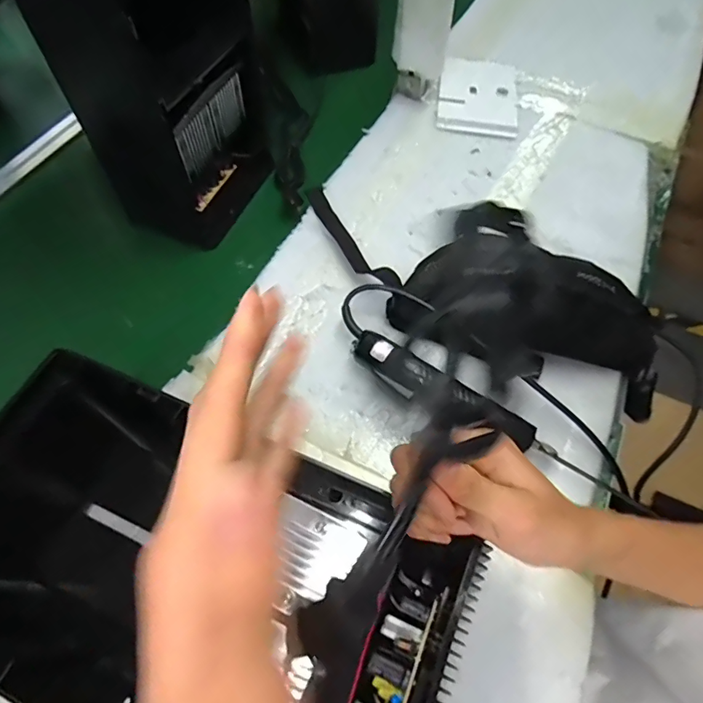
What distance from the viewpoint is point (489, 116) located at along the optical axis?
29.28 inches

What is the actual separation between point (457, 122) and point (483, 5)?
834mm

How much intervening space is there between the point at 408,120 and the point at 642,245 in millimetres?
385

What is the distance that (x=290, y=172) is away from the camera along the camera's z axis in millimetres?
706

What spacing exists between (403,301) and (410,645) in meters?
0.325

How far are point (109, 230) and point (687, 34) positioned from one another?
1.151m

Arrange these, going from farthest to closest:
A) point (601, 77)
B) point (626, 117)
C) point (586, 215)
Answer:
point (601, 77)
point (626, 117)
point (586, 215)

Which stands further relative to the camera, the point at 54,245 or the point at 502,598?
the point at 54,245

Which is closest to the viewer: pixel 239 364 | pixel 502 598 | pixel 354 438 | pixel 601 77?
pixel 239 364

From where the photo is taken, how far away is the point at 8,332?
62.4cm

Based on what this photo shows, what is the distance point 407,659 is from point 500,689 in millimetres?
133

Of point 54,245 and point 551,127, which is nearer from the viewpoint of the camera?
point 54,245

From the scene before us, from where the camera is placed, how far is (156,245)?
74.1cm

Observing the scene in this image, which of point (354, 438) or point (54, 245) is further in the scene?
point (54, 245)

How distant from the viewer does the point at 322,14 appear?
0.843 m

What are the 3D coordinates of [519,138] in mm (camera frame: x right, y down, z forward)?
(260, -330, 727)

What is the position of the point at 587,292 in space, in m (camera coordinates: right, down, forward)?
(0.244, -0.061, 0.486)

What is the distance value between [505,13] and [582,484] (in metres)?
1.314

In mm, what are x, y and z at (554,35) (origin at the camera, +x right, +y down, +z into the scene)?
(510, -793, 1179)

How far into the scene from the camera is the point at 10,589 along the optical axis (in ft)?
1.197

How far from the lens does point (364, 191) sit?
2.133 ft

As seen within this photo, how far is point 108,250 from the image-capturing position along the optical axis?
28.21 inches

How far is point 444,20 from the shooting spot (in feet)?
2.200
